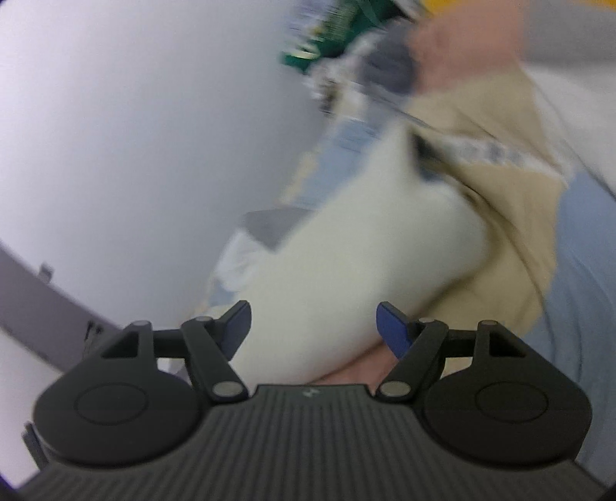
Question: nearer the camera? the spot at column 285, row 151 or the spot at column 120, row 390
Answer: spot at column 120, row 390

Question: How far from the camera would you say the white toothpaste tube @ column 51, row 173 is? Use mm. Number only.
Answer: Not in the image

